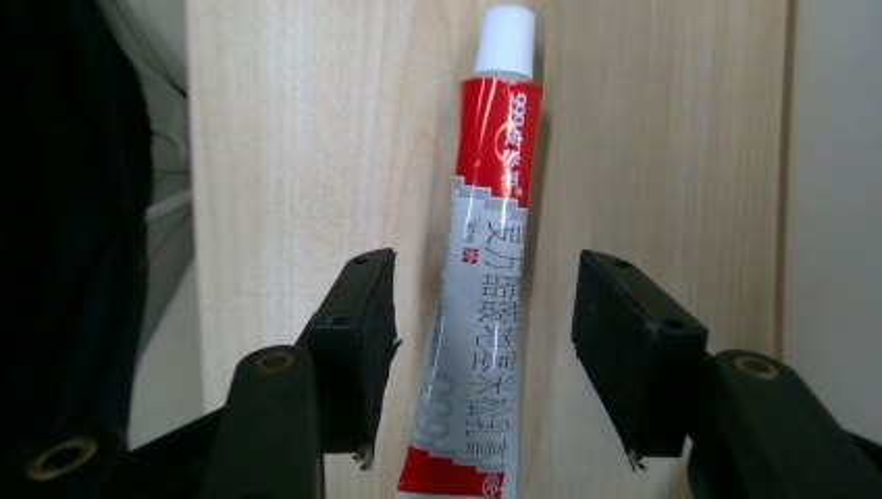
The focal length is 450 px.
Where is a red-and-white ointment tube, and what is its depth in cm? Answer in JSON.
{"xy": [460, 462], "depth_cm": 12.8}
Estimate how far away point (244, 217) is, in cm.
13.4
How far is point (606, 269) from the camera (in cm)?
8.8
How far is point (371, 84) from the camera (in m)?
0.13
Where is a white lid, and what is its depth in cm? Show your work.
Location: (512, 57)
Edge pixels: (481, 37), (532, 43)
Apparent span = √((532 − 481)² + (43 − 37)²) = 51 px
Actual span ≈ 1.3 cm
Distance = focal length × actual span ÷ apparent span = 450 × 1.3 ÷ 51 = 11.5 cm
